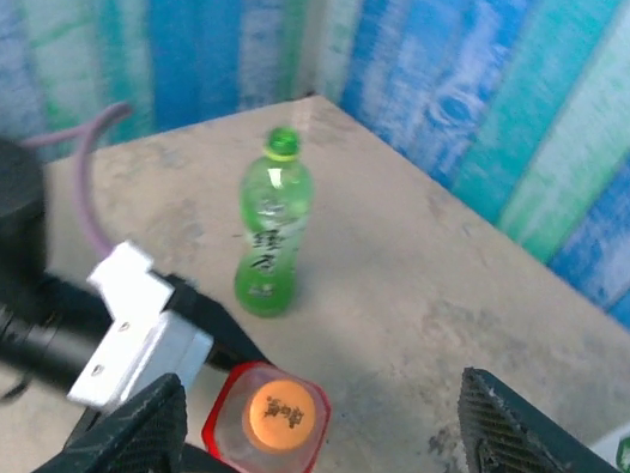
Scrolling through this picture from its upper end, which of the orange cap at <280, 420> or the green bottle at <277, 189> do you come across first? Format: JSON
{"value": "the green bottle"}
To touch the yellow-green cap at <283, 147>, would the camera have to travel farther than the orange cap at <280, 420> is from it? Format: JSON
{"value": "yes"}
Suppose the image is mirrored top-to-bottom; is the orange cap at <280, 420> then positioned higher in it than the yellow-green cap at <283, 147>? Format: JSON
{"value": "yes"}
